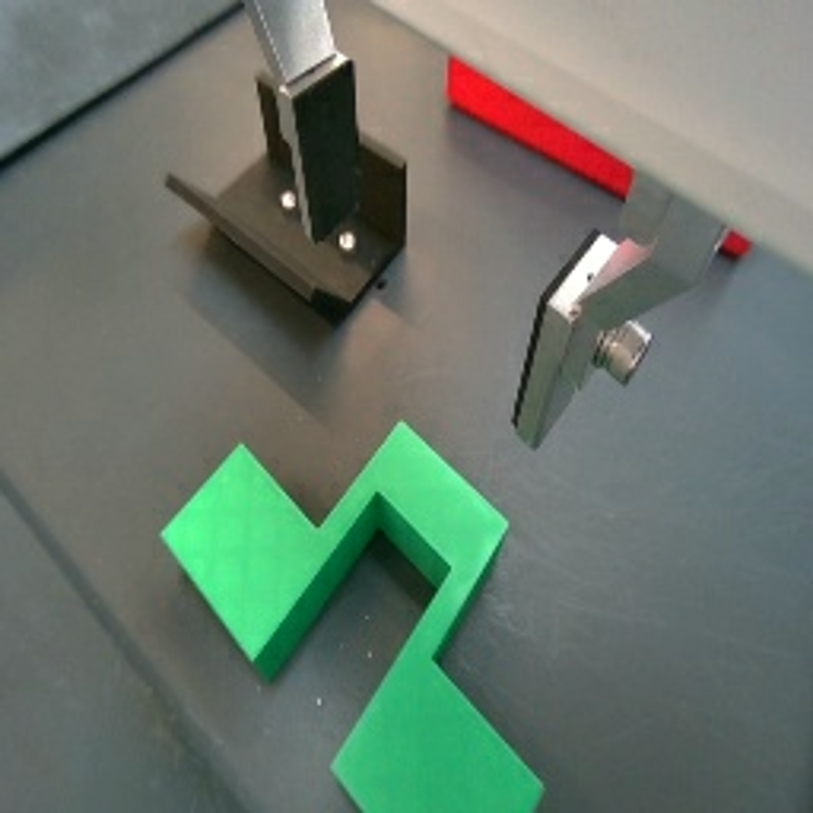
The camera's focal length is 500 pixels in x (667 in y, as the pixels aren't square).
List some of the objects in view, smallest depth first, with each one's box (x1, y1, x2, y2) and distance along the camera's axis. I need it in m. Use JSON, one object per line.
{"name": "green plastic block", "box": [162, 422, 543, 813], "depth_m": 0.204}
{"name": "black metal bracket", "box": [165, 76, 406, 318], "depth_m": 0.327}
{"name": "red block", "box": [448, 57, 749, 257], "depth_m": 0.375}

